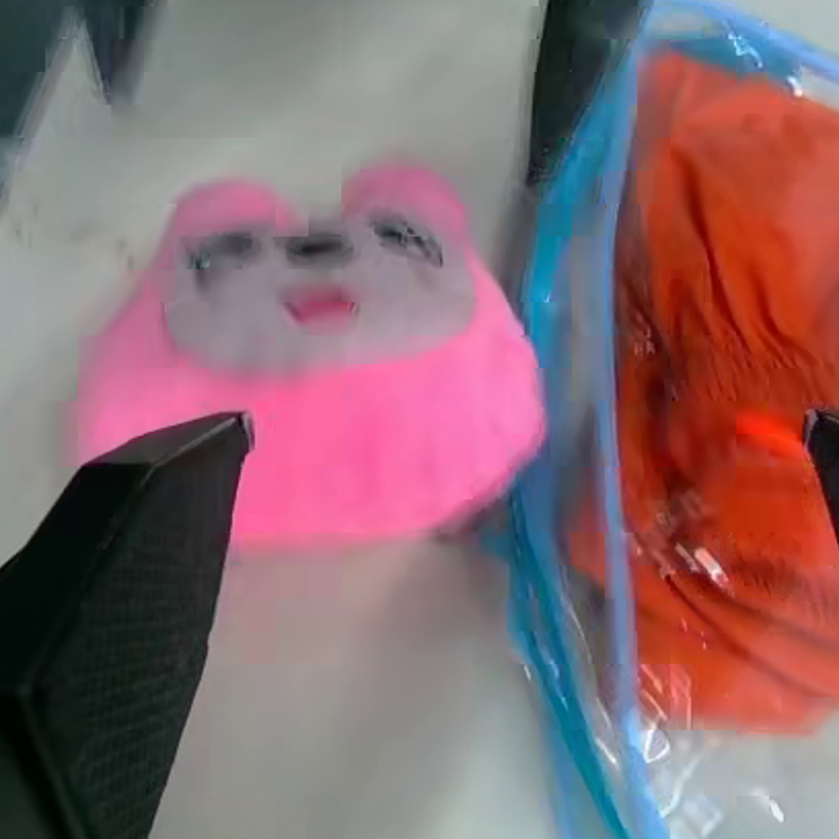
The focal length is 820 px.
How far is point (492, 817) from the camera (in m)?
0.17
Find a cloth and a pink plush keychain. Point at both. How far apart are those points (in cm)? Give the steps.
Cloth: pixel (813, 260), depth ≈ 23.0 cm
Pink plush keychain: pixel (371, 348), depth ≈ 15.0 cm
Difference across the image ≈ 11.8 cm
Depth difference = 23.0 - 15.0 = 8.0 cm
Total distance = sqrt(difference across the image^2 + depth difference^2) = sqrt(11.8^2 + 8.0^2) = 14.3 cm
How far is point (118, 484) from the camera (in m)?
0.07
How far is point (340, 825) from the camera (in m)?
0.16
